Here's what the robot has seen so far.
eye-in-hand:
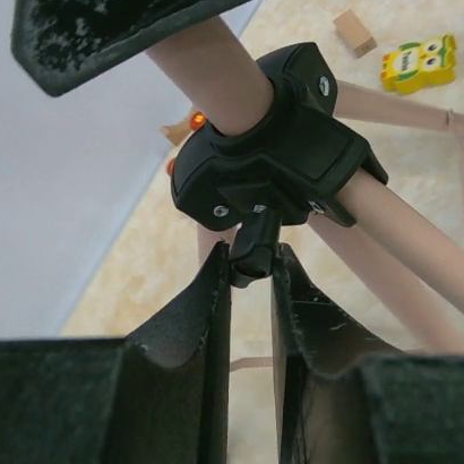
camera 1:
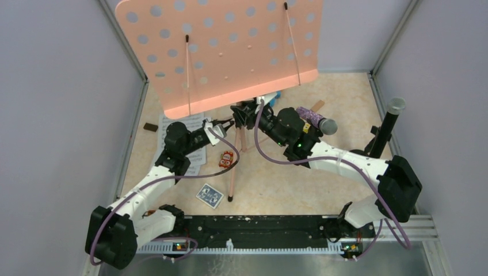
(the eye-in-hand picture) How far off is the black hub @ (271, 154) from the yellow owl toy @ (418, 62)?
My estimate is 40.2 cm.
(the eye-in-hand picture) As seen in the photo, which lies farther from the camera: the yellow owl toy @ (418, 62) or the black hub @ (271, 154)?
The yellow owl toy is the more distant one.
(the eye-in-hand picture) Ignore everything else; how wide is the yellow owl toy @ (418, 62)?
Best guess: 7.0 cm.
